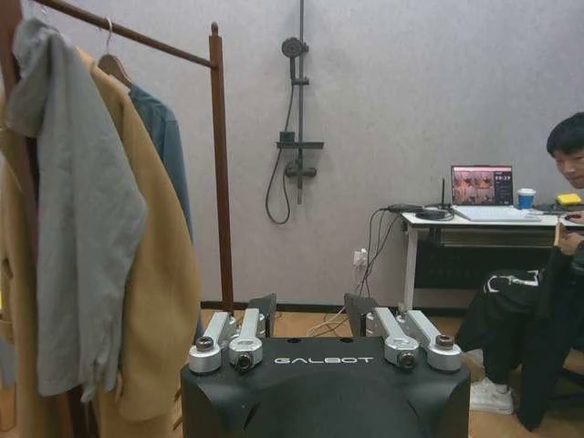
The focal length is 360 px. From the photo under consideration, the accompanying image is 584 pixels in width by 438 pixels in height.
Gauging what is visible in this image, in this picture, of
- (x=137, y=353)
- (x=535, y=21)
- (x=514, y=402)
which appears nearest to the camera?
(x=137, y=353)

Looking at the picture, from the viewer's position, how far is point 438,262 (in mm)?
2100

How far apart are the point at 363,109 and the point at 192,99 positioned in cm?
104.6

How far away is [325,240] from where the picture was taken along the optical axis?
7.654 feet

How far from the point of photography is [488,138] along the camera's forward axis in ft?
6.998

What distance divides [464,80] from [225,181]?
61.55 inches

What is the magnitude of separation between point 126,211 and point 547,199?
2.422 metres

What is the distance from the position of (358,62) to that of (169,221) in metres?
1.782

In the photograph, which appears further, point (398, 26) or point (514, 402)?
point (398, 26)

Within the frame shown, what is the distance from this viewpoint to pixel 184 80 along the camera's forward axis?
86.18 inches

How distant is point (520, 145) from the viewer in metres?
2.128

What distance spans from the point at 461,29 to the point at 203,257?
207.8 centimetres

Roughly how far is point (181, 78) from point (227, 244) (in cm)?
126.5

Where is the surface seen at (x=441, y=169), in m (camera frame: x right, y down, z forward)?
(0.901, -0.331, 2.191)

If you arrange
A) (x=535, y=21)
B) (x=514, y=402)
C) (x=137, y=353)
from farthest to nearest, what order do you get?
(x=535, y=21) → (x=514, y=402) → (x=137, y=353)

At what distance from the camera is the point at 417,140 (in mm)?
2165

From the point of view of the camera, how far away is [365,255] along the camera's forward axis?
2.310 metres

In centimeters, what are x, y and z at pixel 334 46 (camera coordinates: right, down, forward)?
(23.6, -103.2, 209.0)

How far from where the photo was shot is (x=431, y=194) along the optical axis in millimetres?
2226

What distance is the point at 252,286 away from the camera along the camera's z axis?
7.979 feet

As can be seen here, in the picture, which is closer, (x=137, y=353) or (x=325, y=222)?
(x=137, y=353)

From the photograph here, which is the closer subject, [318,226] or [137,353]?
[137,353]

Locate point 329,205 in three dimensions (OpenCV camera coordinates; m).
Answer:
(0.227, -0.111, 2.284)
